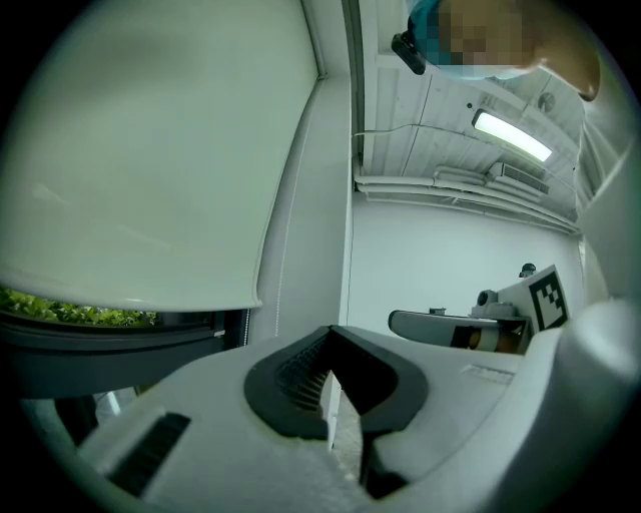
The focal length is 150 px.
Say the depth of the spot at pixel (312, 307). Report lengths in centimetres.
32.8 centimetres

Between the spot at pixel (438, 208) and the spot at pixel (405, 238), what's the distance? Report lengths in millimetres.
728 millimetres

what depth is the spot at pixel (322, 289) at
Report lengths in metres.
0.334 metres

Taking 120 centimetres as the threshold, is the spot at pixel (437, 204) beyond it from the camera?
yes

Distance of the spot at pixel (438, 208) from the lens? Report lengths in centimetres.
176.9 centimetres

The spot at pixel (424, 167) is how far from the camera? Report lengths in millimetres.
1559 millimetres

